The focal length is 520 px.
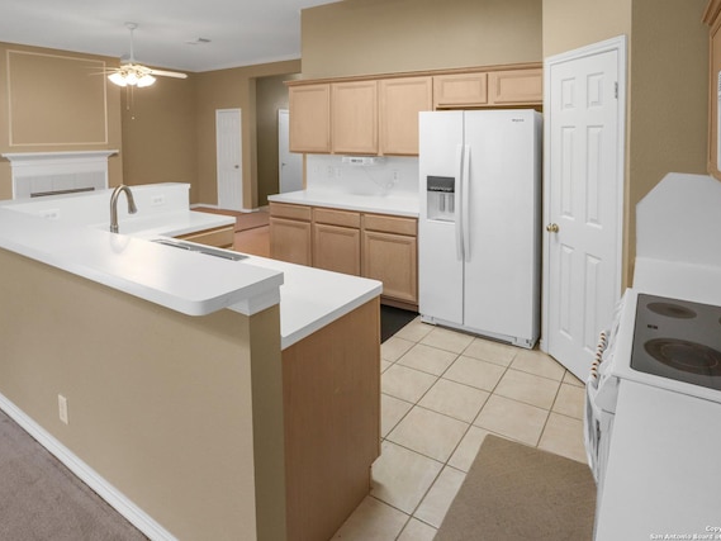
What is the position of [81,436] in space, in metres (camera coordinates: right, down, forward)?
(-1.19, 0.71, 2.21)

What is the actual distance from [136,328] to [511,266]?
2.69 metres

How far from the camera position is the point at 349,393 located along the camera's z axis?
2.00 meters

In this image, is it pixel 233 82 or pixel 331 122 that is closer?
pixel 331 122

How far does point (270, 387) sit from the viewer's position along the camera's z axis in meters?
1.54

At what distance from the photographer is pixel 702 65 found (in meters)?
2.47

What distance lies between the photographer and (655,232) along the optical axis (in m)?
2.40

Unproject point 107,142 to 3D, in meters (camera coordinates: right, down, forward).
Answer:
(-4.05, -2.04, 8.27)

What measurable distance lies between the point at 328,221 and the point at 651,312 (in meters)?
3.47

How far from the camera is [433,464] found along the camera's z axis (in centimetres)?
244

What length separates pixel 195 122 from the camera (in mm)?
10269

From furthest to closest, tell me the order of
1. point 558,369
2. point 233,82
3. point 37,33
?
point 233,82, point 37,33, point 558,369

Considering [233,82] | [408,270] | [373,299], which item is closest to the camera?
[373,299]

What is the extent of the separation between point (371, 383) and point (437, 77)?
3.21 meters

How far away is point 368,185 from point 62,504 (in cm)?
405

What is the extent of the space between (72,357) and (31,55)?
6959mm

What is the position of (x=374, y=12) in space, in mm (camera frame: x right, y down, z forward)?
(136, -2558, 5166)

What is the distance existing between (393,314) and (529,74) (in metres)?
2.23

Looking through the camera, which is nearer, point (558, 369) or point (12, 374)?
point (12, 374)

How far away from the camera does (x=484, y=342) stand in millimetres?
3915

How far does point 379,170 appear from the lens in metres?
5.35

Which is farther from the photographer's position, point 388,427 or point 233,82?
point 233,82

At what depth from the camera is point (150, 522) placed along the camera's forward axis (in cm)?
193
